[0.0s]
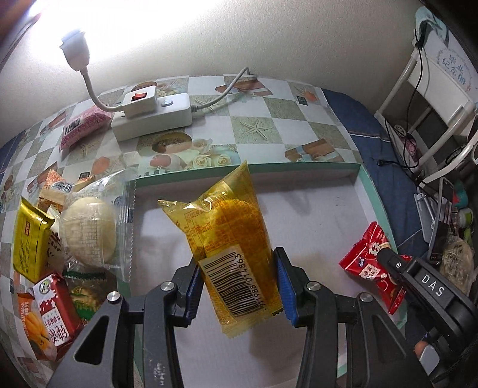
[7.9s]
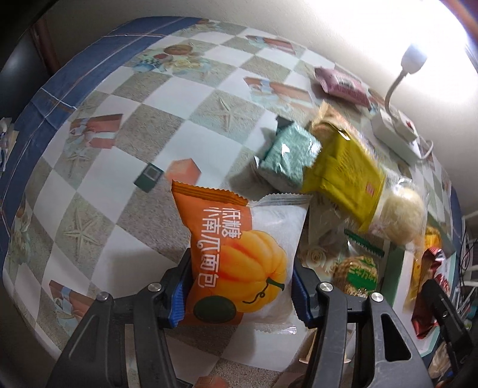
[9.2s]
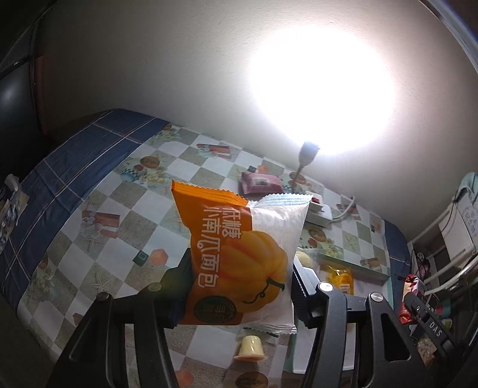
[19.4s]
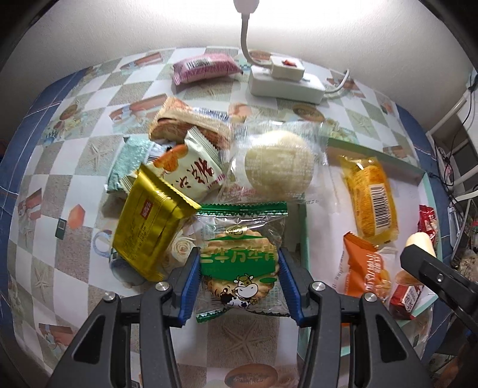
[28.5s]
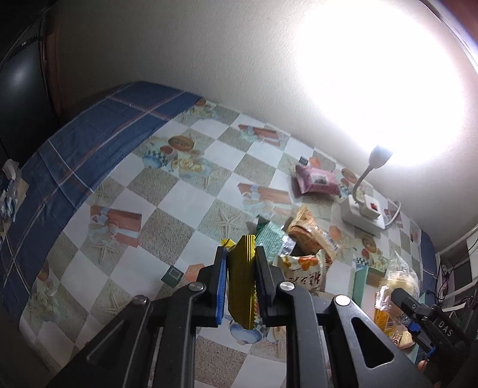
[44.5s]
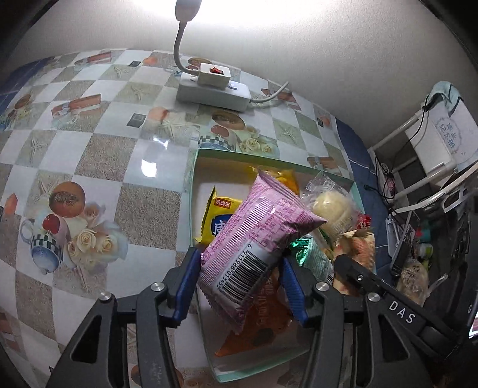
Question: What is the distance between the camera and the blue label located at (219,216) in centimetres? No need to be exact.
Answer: 16 cm

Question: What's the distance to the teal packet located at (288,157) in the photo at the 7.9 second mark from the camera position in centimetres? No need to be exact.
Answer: 15 cm

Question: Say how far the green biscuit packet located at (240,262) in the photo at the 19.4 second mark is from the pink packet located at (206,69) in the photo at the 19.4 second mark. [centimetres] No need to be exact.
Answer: 26 cm

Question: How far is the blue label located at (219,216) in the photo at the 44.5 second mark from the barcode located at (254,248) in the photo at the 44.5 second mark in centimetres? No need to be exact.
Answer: 7 cm

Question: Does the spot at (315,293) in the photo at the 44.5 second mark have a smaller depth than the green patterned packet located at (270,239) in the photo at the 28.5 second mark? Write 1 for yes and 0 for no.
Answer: 1

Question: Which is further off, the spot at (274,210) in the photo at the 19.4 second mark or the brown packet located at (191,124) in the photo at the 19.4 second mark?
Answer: the brown packet located at (191,124) in the photo at the 19.4 second mark

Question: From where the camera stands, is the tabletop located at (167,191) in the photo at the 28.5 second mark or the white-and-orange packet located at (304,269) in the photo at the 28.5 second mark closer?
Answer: the white-and-orange packet

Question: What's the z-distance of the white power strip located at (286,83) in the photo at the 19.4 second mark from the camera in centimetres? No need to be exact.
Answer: 21 cm

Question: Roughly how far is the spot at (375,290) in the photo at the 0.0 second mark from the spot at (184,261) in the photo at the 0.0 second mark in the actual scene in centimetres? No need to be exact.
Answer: 23 cm

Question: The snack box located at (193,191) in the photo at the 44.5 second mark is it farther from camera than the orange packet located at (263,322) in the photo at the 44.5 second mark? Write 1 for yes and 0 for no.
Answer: 1

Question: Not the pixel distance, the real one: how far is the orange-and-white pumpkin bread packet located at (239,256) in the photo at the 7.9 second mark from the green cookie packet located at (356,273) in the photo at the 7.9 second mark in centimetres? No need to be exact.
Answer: 12 cm

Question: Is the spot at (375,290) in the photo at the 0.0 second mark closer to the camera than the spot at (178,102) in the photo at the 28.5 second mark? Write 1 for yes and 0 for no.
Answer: 1

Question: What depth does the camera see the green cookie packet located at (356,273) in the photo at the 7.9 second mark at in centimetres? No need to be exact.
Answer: 13 cm

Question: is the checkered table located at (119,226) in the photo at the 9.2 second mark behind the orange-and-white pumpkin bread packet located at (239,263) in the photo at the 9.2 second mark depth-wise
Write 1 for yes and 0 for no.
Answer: 1

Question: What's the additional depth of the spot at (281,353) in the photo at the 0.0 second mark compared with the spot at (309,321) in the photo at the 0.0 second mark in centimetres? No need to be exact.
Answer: 7 cm

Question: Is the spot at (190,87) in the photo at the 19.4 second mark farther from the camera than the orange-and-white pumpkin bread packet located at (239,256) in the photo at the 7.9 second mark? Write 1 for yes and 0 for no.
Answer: 1

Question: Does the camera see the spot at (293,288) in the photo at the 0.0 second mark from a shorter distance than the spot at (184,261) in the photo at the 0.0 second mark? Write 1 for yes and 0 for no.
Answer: 1

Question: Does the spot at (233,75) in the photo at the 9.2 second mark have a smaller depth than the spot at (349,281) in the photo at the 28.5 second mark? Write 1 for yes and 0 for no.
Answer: 0

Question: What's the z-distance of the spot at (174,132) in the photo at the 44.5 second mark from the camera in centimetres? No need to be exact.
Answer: 21 cm

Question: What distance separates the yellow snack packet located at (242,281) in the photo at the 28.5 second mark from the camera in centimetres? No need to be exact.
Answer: 10 cm

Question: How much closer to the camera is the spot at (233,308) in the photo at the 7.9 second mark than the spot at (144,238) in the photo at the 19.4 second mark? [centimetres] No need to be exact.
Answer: 4 cm

